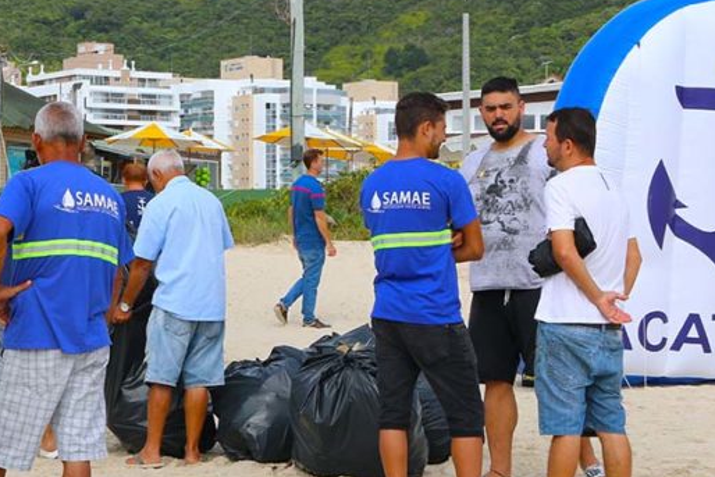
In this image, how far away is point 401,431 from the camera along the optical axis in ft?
17.3

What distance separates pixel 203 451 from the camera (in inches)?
276

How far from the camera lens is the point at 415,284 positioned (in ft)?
16.9

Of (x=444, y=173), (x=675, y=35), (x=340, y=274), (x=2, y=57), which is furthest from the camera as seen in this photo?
(x=340, y=274)

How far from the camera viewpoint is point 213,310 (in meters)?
6.64

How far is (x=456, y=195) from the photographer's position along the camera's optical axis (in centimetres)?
518

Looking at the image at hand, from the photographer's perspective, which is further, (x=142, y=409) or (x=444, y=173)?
(x=142, y=409)

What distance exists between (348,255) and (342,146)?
19561 millimetres

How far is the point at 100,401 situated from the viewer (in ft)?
15.6

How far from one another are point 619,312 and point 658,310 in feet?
12.6

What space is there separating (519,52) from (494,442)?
66.4 meters

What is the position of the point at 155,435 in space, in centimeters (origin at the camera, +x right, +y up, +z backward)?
(-102, -99, -674)

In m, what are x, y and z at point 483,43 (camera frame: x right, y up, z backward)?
(6.86, 10.65, -73.69)

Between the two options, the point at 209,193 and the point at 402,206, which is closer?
the point at 402,206

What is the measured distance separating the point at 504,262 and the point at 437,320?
0.91 metres

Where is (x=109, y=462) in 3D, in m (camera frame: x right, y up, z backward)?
(-1.27, -1.15, -6.87)

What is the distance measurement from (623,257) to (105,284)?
1989 mm

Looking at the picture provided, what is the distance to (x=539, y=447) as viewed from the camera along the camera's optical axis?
7234 millimetres

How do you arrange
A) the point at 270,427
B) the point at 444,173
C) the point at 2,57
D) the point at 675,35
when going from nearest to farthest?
the point at 444,173 → the point at 270,427 → the point at 675,35 → the point at 2,57

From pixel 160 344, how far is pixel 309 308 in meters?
6.03

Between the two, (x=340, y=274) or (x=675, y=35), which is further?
(x=340, y=274)

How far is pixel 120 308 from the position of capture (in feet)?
21.1

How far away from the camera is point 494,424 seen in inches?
234
